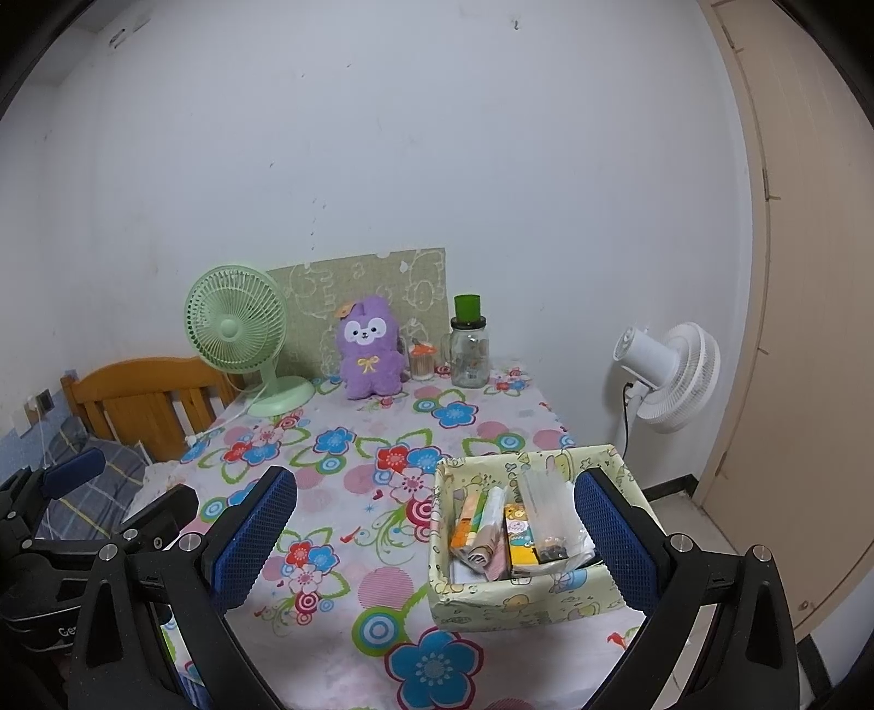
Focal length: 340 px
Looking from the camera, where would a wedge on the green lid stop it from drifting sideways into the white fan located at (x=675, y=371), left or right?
Right
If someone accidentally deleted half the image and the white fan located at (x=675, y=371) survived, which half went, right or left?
Left
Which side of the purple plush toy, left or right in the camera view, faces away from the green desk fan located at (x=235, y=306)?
Right
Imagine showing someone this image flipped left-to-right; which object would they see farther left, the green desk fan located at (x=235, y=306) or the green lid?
The green lid
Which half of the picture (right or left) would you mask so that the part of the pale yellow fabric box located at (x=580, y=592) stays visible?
Left
